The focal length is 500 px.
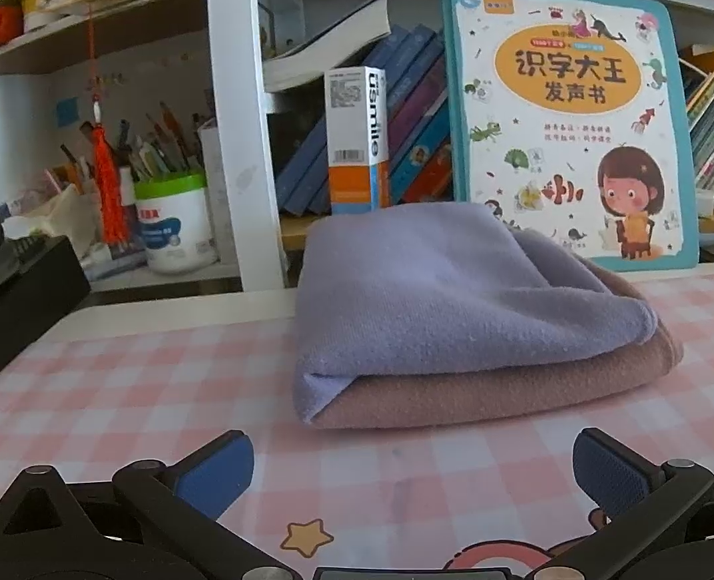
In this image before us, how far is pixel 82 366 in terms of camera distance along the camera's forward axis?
33.7 centimetres

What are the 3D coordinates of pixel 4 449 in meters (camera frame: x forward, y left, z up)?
(0.240, 0.220, -0.092)

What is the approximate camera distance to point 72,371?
0.328m

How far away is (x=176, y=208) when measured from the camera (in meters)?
0.481

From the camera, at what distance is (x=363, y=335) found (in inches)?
8.44

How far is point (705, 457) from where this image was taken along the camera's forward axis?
0.595 feet

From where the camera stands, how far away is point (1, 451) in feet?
0.779

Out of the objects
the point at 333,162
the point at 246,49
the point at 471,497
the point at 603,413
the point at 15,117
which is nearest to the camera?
the point at 471,497

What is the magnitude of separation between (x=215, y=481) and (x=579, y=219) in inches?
15.50

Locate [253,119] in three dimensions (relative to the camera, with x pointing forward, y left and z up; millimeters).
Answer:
(393, 88, 141)

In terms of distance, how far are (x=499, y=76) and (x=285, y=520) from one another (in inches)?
15.33

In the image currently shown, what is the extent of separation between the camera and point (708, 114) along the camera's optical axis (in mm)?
446

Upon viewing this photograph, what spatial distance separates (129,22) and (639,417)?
61.7cm

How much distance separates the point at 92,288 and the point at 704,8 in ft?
2.600

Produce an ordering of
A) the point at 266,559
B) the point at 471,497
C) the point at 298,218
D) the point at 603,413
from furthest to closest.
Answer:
the point at 298,218
the point at 603,413
the point at 471,497
the point at 266,559

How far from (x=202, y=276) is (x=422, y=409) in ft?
1.128

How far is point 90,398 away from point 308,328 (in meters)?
0.173

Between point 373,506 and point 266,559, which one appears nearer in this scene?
point 266,559

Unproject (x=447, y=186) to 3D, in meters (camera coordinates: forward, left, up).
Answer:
(0.481, -0.087, 0.102)

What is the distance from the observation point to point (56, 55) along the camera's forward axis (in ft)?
1.781

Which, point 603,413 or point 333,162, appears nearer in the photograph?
point 603,413

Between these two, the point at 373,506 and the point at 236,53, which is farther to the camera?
the point at 236,53

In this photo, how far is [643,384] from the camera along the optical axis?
0.244 meters
